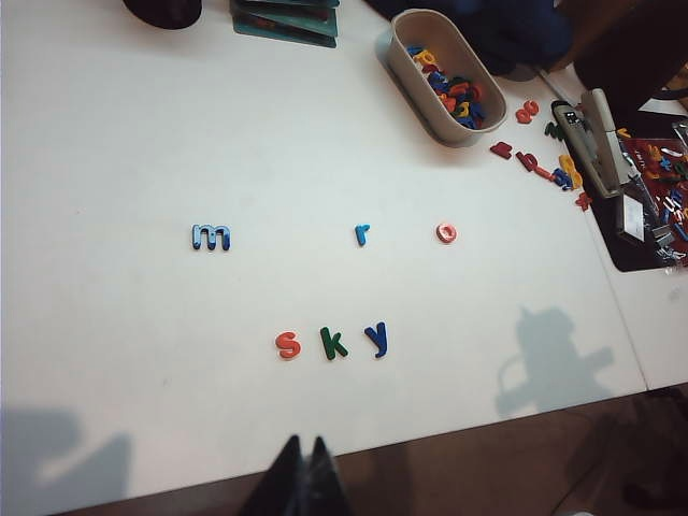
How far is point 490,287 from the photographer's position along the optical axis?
0.59 metres

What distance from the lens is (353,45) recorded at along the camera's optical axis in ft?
2.12

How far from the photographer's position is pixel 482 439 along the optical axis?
1.35m

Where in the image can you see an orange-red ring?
(446, 232)

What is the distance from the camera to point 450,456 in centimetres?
129.0

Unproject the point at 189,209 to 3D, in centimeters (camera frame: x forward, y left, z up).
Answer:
(47.4, 15.8, 4.9)

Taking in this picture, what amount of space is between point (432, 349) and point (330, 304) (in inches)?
4.81

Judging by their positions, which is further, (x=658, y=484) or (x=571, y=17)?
(x=658, y=484)

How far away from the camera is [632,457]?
151.8cm

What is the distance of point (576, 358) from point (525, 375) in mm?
88

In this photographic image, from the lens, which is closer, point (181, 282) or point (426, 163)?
point (181, 282)

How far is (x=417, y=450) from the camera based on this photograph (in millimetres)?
1260

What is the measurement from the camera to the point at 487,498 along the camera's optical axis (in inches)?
50.47

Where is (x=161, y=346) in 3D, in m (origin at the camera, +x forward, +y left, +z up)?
(0.417, 0.163, -0.074)

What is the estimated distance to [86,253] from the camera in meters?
0.42

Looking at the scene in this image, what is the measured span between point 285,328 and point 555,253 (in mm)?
390

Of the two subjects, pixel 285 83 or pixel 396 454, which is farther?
pixel 396 454

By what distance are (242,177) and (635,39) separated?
0.64 metres
